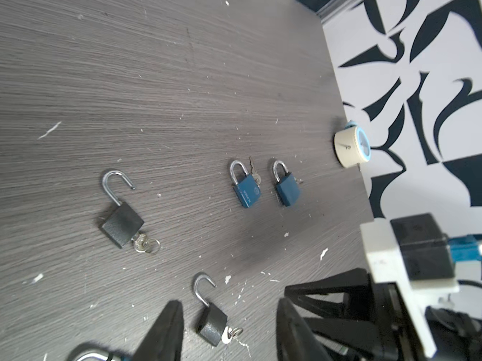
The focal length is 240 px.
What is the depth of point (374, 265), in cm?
16.5
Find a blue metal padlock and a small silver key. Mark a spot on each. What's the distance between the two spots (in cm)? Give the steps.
Blue metal padlock: pixel (288, 190), depth ≈ 40.0 cm
Small silver key: pixel (257, 177), depth ≈ 37.8 cm
Offset across the image ≈ 5.8 cm
Depth offset = 40.0 − 37.8 = 2.2 cm
Total distance = √(offset across the image² + depth offset²) = √(5.8² + 2.2²) = 6.2 cm
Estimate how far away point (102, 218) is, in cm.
22.8
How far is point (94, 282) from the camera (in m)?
0.213
